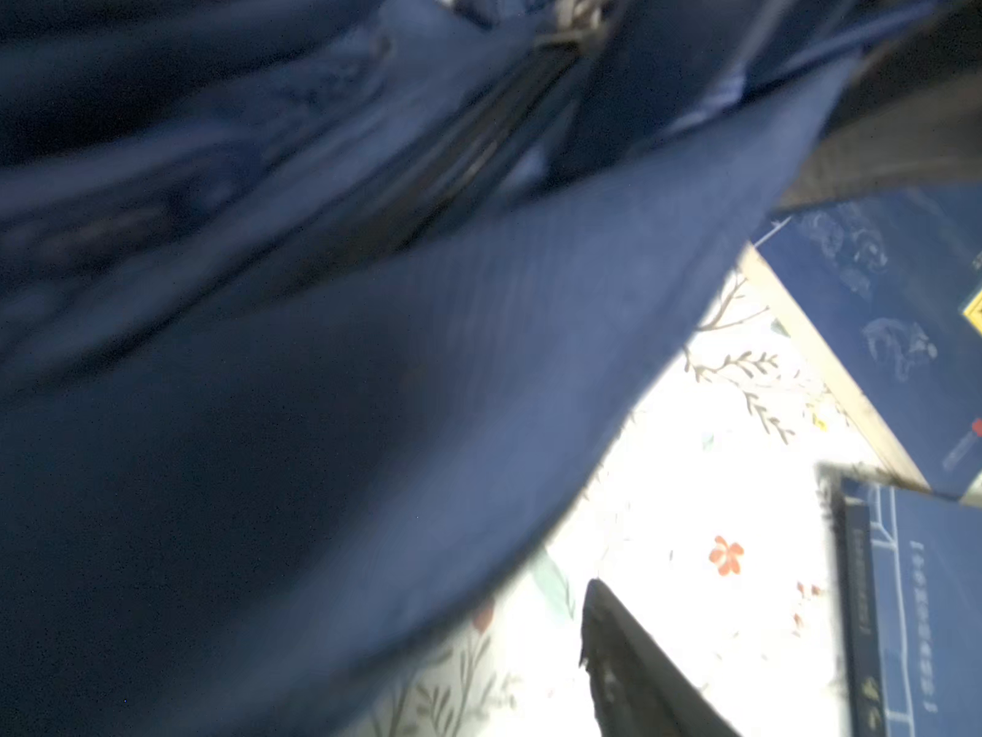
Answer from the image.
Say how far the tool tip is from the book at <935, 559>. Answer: ~183 mm
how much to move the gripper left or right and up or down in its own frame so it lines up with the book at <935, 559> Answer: right by 176 mm, down by 35 mm
